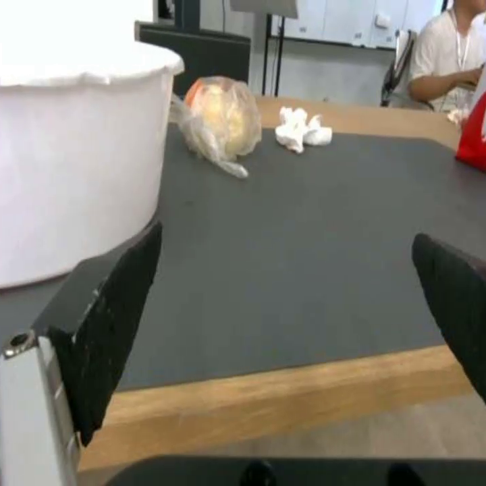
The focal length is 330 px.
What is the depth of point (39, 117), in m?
0.148
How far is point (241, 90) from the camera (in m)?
0.383
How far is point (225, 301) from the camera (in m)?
0.202
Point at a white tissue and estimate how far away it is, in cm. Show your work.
Pixel: (293, 132)
Endpoints: (279, 125), (331, 138)
Apparent span = sqrt((331 - 279)^2 + (138 - 125)^2) = 54 px
Real span ≈ 7.8 cm
Distance = focal length * real span / apparent span = 330 * 7.8 / 54 = 47.7 cm
